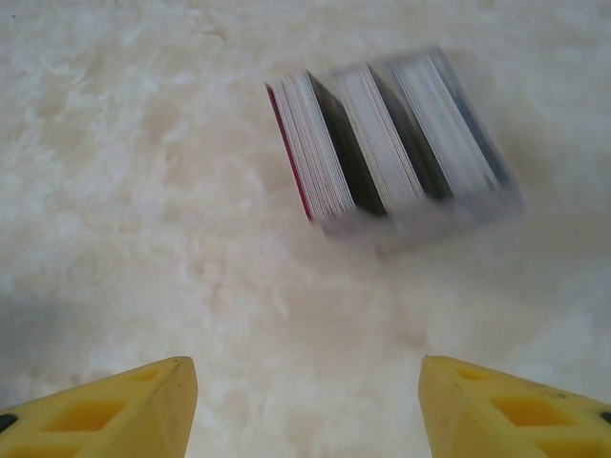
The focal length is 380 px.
<question>What's the range from the camera to point (276, 52)?</question>
<answer>317 mm</answer>
<question>What's the depth to point (200, 66)?</question>
<answer>333 mm</answer>
<question>Compared with point (503, 133), is point (103, 86) farther from the camera? Answer yes or no.</question>
<answer>Yes</answer>
<question>Which is farther from the spot the photo was taken from, point (489, 166) or point (241, 21)?</question>
<answer>Point (241, 21)</answer>
